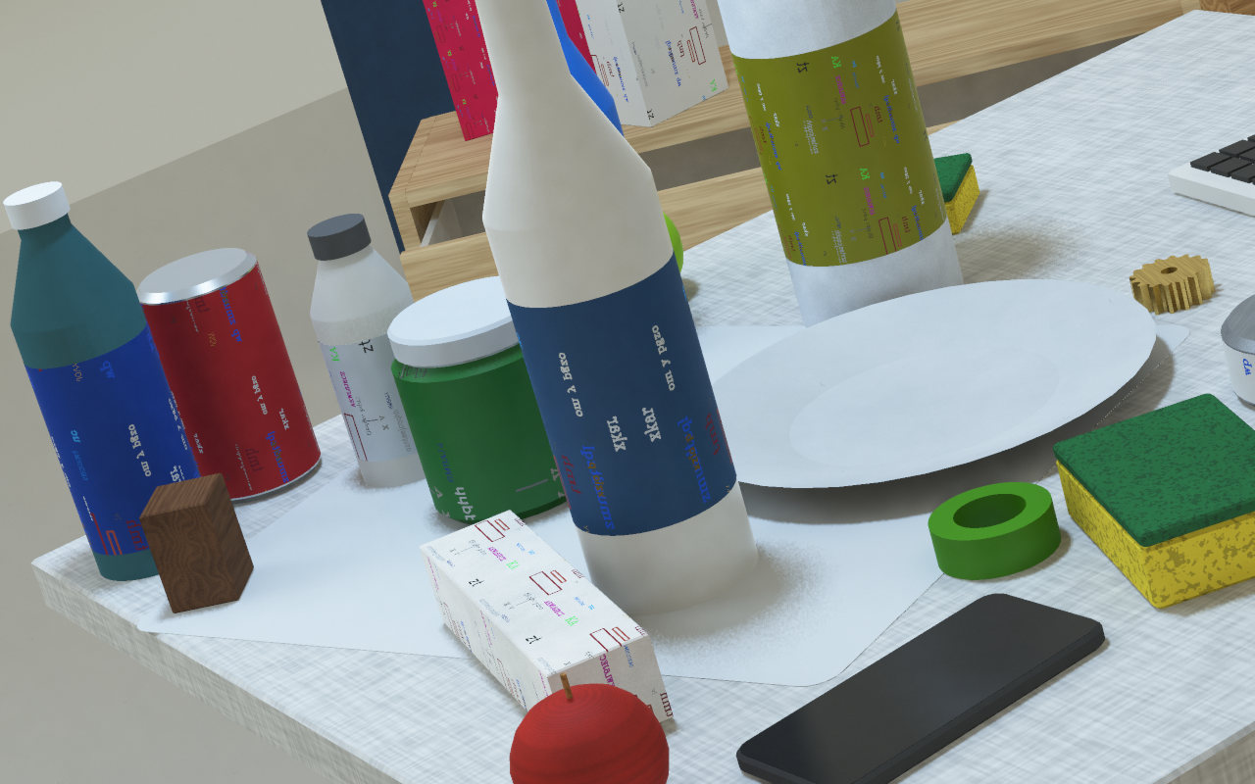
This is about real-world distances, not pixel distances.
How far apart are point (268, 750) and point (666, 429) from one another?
2305 millimetres

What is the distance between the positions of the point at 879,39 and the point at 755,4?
67 millimetres

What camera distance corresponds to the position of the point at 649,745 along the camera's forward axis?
1193 millimetres

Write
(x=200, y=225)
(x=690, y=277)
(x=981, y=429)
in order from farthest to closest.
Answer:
1. (x=200, y=225)
2. (x=690, y=277)
3. (x=981, y=429)

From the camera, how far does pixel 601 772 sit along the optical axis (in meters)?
1.182

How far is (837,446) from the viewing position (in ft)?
4.911

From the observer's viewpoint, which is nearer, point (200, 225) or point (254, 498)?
point (254, 498)

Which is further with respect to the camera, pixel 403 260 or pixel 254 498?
pixel 403 260

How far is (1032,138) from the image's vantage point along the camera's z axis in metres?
1.860

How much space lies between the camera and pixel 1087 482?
131.1cm

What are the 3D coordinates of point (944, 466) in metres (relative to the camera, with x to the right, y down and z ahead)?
(0.142, 0.034, 1.405)

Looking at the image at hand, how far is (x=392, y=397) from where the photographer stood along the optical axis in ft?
5.237

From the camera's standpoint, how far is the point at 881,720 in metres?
1.222

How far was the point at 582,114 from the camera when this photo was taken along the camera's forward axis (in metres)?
1.328

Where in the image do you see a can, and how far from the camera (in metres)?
(229, 372), 1.622 metres

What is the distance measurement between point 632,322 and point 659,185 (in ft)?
5.770

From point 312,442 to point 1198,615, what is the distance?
57.4 centimetres

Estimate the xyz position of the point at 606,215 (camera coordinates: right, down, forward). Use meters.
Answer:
(-0.009, -0.075, 1.323)
